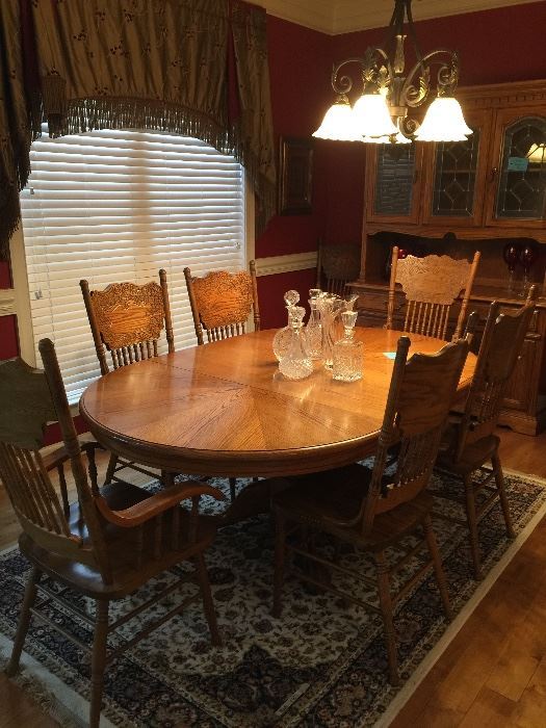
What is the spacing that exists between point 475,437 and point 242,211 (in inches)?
97.2

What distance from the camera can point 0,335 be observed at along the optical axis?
9.45ft

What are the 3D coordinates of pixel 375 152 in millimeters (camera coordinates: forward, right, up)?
(4156, 714, 1468)

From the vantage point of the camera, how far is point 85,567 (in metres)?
1.64

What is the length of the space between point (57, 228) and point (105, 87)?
73 cm

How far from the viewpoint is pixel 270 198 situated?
163 inches

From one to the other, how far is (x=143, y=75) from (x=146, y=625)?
264 centimetres

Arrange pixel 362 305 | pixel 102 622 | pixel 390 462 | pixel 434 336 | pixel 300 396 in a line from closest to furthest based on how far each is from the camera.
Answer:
pixel 102 622 < pixel 300 396 < pixel 390 462 < pixel 434 336 < pixel 362 305

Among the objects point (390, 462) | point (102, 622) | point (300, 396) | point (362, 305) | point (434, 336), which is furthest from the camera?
point (362, 305)

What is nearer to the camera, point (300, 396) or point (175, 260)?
point (300, 396)

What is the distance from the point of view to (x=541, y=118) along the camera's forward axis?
350cm

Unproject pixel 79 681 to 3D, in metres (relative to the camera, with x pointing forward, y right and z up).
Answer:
(1.79, -0.58, -0.95)

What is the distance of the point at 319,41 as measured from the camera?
4469 mm

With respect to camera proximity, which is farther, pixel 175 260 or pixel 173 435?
pixel 175 260

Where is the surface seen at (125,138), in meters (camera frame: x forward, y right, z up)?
(3.31, -0.81, 1.24)

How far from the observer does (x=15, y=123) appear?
8.57ft

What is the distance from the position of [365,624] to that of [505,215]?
8.91 feet

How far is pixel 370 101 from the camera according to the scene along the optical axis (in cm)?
211

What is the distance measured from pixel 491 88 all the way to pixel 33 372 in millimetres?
3351

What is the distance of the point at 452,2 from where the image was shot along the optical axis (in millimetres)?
3941

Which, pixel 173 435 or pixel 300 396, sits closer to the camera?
pixel 173 435

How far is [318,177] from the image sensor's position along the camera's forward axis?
4793 millimetres

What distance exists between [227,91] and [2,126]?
61.9 inches
